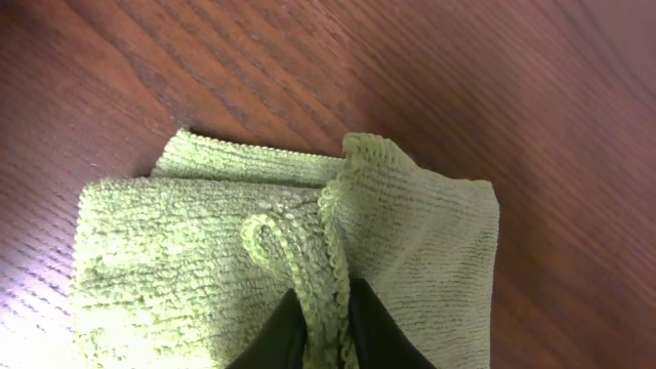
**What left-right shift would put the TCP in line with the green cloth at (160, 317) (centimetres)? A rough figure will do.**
The arm's lateral step to align the jaws with the green cloth is 5 centimetres to the left.

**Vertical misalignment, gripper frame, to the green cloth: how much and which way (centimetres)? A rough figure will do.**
The gripper's vertical error to the green cloth, expressed in its own frame, is 1 centimetre down.

